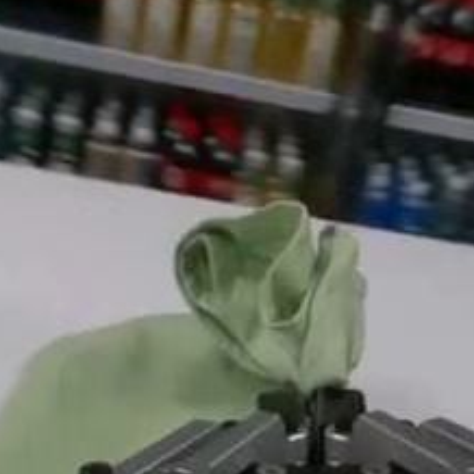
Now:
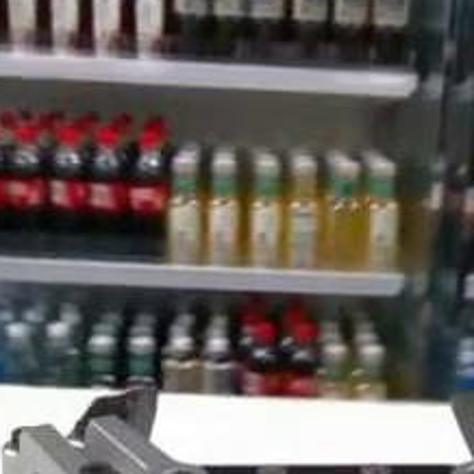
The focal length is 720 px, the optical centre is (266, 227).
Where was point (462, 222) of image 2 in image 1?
[397, 51]
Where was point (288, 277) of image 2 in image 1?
[220, 78]
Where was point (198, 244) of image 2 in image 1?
[134, 31]
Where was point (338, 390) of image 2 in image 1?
[254, 194]
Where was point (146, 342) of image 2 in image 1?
[72, 122]
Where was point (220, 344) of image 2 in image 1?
[146, 134]
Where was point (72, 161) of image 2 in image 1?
out of view
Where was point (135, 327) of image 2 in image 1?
[62, 105]
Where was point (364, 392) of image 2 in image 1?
[276, 200]
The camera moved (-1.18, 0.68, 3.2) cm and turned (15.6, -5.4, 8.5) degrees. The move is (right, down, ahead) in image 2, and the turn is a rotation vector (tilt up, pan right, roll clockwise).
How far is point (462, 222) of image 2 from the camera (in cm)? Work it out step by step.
Same point in image 1: (397, 51)
Lens distortion: small
Corrected for the turn = (397, 51) rotated by (-15.6, 5.4, -8.5) degrees = (450, 226)
Disparity in x = 450 - 462 = -12 px
Pixels from centre = 450 - 266 = 184 px
Depth = (focal length * move right - pixels from centre * move ahead) / disparity = (720 * (-1.18) - 184 * 3.2) / (-12) = (-849.6 - 588.8) / (-12) = -1438.4 / (-12) = 119.9 cm
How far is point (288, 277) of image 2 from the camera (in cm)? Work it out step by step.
Same point in image 1: (220, 78)
Lens distortion: small
Corrected for the turn = (220, 78) rotated by (-15.6, 5.4, -8.5) degrees = (282, 279)
Disparity in x = 282 - 288 = -6 px, too small to triangulate
Estimated depth ~ 127.9 cm
